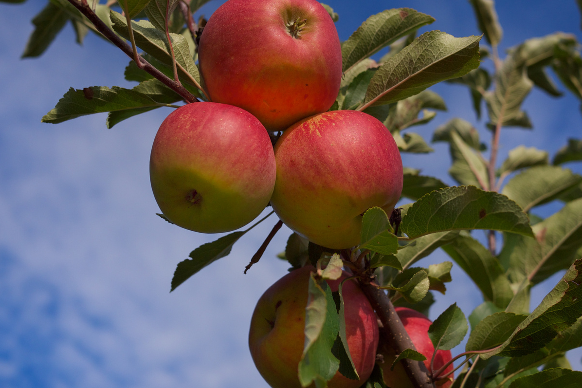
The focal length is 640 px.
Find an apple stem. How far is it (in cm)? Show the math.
Position in the image: (263, 246)
Edge pixels: (244, 274), (281, 221)
Size in pixels = √((281 − 244)² + (274 − 221)²) = 65 px
Physical size ≈ 3.5 cm
Distance = focal length × physical size / size in pixels = 640 × 3.5 / 65 = 34.5 cm
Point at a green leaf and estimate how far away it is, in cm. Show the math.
Position in the image: (464, 212)
Edge pixels: (404, 215), (523, 212)
Size in pixels = √((523 − 404)² + (215 − 212)²) = 119 px
Physical size ≈ 6.0 cm
Distance = focal length × physical size / size in pixels = 640 × 6.0 / 119 = 32.3 cm
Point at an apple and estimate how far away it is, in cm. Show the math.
Position in the image: (271, 56)
Edge pixels: (204, 26), (339, 85)
Size in pixels = √((339 − 204)² + (85 − 26)²) = 147 px
Physical size ≈ 7.4 cm
Distance = focal length × physical size / size in pixels = 640 × 7.4 / 147 = 32.2 cm
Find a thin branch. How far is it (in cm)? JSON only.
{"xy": [82, 9], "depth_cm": 30.2}
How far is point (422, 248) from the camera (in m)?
0.403
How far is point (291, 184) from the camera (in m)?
0.304
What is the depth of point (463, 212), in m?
0.323
